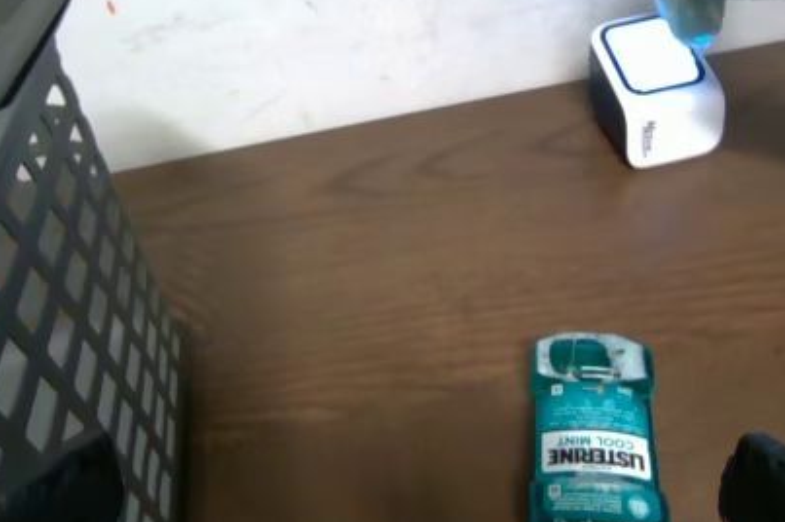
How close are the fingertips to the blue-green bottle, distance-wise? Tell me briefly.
The blue-green bottle is 267 millimeters away.

